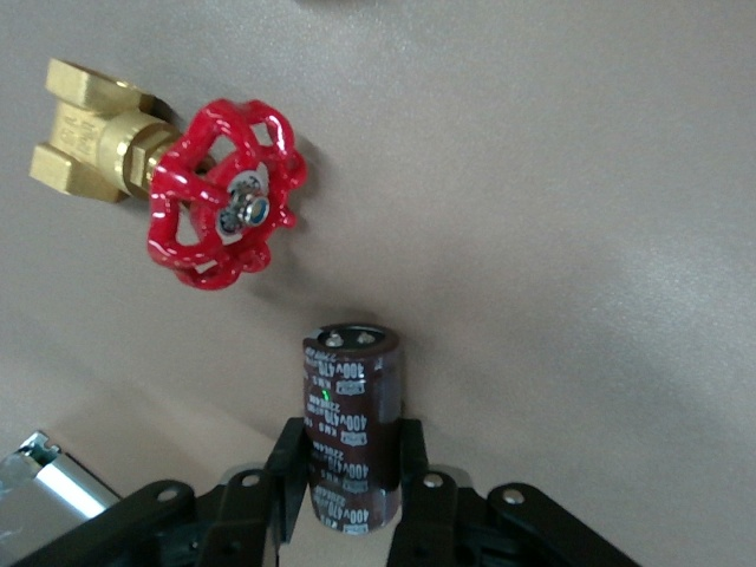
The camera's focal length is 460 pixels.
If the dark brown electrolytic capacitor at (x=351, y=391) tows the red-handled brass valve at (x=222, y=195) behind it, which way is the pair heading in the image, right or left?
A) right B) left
A

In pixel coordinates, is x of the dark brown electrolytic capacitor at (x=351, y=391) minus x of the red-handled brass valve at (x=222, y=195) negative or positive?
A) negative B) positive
B

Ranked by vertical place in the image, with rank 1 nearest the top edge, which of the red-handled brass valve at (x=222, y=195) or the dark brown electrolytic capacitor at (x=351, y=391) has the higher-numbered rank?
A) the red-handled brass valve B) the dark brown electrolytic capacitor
B

